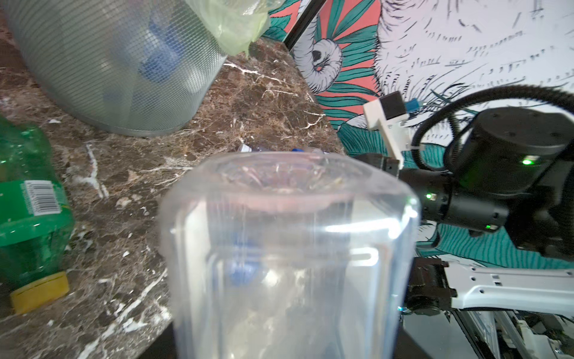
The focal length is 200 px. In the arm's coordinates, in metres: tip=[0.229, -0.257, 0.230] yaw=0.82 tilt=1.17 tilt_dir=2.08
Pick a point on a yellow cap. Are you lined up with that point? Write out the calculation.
Yellow cap: at (48, 288)
Where the gripper would land if lowered vertically: (170, 311)
Offset right in the picture ≈ -0.106 m
Offset up in the picture ≈ 0.011 m
Picture right, in the arm's axes = (cos(yaw), sin(yaw)) = (cos(0.82), sin(0.82)) = (0.682, 0.731)
Picture up, in the arm's axes = (-sin(yaw), cos(yaw)) = (-0.731, 0.682)
Move = offset right × picture right + offset up × picture up = -0.106 × (0.682, 0.731) + 0.011 × (-0.731, 0.682) = (-0.080, -0.070) m
Goal = tip + move = (0.229, -0.257) + (-0.080, -0.070) = (0.149, -0.327) m
Length of the move = √((-0.080)² + (-0.070)²) = 0.106 m
Lined up (within 0.02 m)? 0.106 ≥ 0.02, so no
